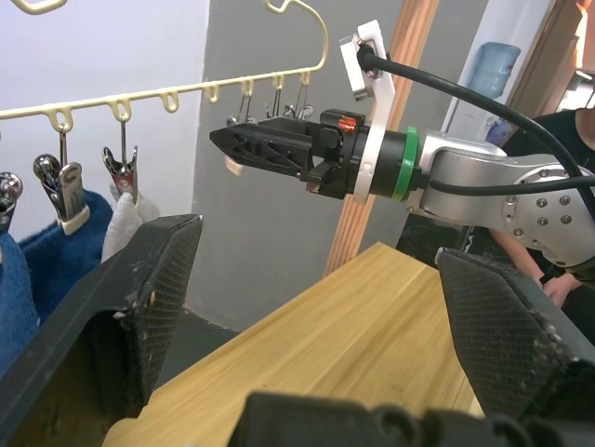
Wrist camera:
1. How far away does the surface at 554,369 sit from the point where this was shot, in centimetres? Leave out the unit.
6.2
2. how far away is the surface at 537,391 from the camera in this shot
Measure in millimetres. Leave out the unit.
65
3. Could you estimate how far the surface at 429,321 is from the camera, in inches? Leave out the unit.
19.2
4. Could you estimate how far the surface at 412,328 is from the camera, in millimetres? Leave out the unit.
473
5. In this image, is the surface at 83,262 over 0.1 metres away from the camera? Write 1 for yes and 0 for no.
1
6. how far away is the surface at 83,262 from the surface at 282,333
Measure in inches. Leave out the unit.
10.6
